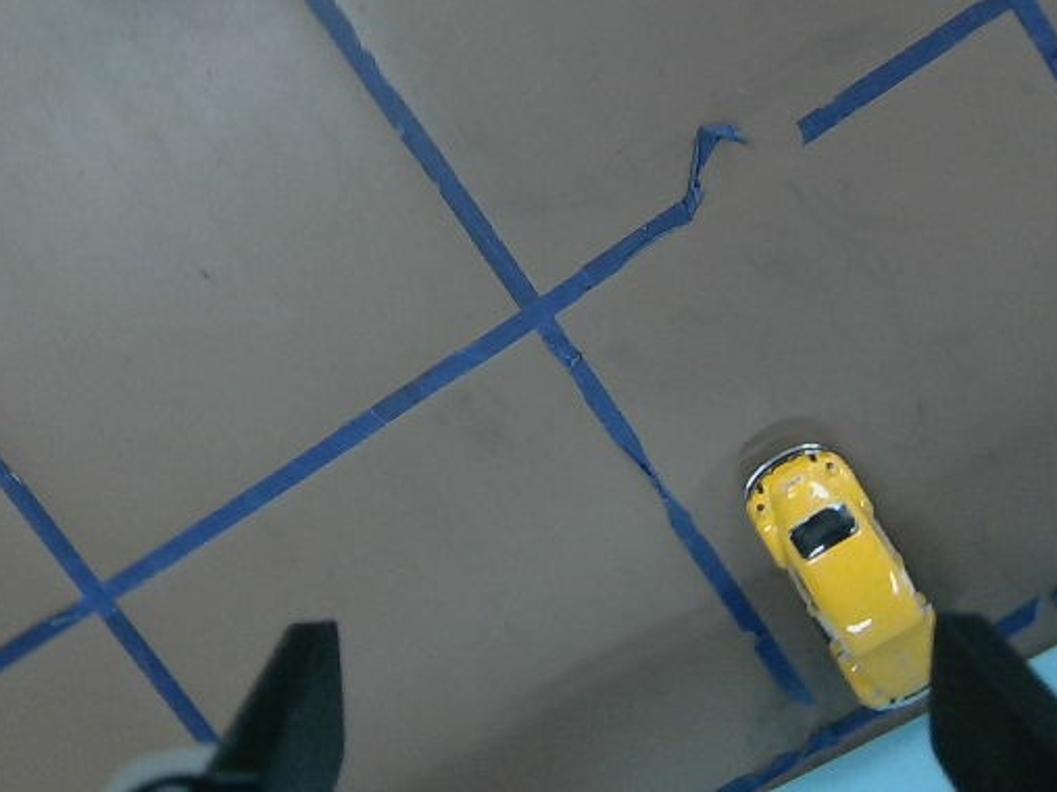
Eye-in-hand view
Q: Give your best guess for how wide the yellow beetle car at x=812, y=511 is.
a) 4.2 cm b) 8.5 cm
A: a) 4.2 cm
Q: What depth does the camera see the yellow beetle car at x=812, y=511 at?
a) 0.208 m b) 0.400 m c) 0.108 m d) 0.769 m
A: b) 0.400 m
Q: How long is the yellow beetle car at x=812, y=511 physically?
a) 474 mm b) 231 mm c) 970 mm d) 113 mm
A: d) 113 mm
